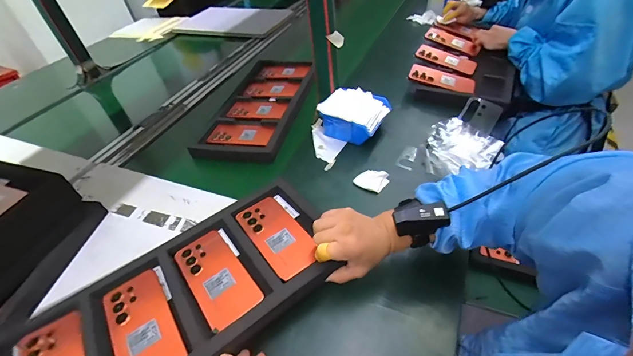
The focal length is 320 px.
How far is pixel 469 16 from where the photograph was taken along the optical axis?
1.009 meters

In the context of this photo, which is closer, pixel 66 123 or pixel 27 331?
pixel 27 331

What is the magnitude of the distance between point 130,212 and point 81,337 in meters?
0.254

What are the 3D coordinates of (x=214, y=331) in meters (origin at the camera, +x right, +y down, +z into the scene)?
(-0.130, 0.197, 0.412)

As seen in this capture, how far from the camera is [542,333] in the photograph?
10.12 inches

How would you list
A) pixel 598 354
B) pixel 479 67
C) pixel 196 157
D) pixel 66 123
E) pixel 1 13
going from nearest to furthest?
1. pixel 598 354
2. pixel 196 157
3. pixel 479 67
4. pixel 1 13
5. pixel 66 123

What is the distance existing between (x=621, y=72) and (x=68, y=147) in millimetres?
2451

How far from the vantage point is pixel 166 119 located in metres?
0.900

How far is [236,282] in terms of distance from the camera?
46.2 cm

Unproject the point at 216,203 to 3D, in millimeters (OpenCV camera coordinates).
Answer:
(-193, 49, 620)

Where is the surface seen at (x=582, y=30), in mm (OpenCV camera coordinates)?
(542, -302, 656)

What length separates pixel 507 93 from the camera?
85.4 cm

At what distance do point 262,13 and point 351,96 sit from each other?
3.297ft

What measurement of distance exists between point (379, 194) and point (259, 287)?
0.953 feet

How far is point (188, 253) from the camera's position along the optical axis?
1.680 feet

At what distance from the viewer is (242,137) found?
792mm

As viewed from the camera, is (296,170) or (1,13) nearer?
(296,170)

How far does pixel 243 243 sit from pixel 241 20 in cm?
137.0

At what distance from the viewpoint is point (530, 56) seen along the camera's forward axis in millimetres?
791

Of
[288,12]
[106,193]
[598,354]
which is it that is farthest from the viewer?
[288,12]

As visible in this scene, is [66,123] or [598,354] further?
[66,123]

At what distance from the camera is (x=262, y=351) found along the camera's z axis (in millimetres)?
424

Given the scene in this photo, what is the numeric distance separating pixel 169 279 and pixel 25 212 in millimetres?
261
